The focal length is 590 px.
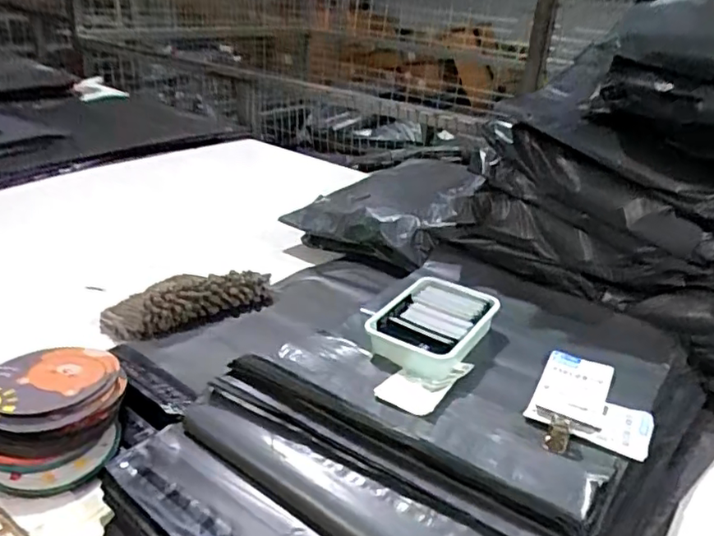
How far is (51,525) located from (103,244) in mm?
850

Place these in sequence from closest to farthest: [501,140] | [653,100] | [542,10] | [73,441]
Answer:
1. [73,441]
2. [653,100]
3. [501,140]
4. [542,10]

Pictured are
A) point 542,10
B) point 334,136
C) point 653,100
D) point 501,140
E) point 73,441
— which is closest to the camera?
point 73,441

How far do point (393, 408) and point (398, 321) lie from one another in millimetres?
147

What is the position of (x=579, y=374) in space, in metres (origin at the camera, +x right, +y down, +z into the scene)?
(0.277, 0.132, 0.721)

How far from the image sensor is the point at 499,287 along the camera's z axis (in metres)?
0.925

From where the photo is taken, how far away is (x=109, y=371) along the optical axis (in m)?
0.698

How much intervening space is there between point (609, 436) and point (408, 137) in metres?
1.832

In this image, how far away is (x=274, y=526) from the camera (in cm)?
53.8

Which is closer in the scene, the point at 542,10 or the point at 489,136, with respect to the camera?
the point at 489,136

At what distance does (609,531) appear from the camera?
1.809ft

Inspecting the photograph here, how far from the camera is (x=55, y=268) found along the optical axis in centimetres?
125.4

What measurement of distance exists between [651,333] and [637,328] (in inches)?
0.77

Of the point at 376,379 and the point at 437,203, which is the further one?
the point at 437,203

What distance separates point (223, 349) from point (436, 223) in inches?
15.92

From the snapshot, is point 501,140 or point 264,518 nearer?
point 264,518

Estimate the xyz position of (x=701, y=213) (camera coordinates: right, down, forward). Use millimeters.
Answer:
(450, -72, 752)

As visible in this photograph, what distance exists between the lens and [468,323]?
2.478ft

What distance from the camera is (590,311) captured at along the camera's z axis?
0.860 metres

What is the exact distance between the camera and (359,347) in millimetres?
764

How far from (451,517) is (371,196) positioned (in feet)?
2.521

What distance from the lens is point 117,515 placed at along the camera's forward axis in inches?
23.20

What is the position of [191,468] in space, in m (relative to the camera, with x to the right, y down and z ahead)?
(-0.165, 0.201, 0.601)
